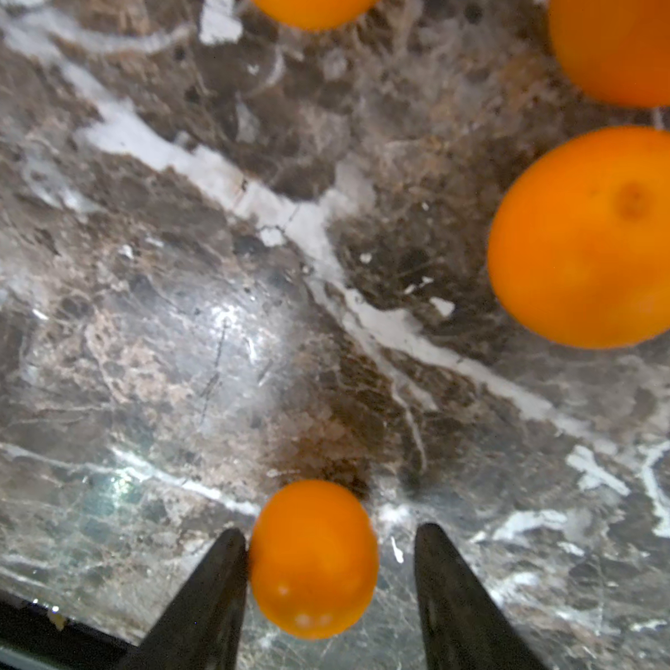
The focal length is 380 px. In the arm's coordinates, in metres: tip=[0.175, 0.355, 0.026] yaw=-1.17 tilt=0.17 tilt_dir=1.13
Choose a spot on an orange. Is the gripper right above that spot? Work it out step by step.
Orange: pixel (313, 572)
Going straight down, the gripper lands at: (333, 547)
Gap right in the picture ~ -0.003 m
Gap up in the picture ~ 0.005 m (measured parallel to the ground, though from here the point appears below the landing spot)
Picture right, in the arm's axes = (cos(yaw), sin(yaw)) = (cos(-1.17), sin(-1.17)) = (0.390, -0.921)
Picture up, in the arm's axes = (-sin(yaw), cos(yaw)) = (0.921, 0.390)
Move = gap right * picture right + gap up * picture up = -0.003 * (0.390, -0.921) + 0.005 * (0.921, 0.390) = (0.003, 0.005) m
Goal = tip + move = (0.175, 0.355) + (0.003, 0.005) = (0.178, 0.360) m
Length of the move = sqrt(0.003**2 + 0.005**2) = 0.006 m
Lined up (within 0.02 m)? 0.006 < 0.02, so yes
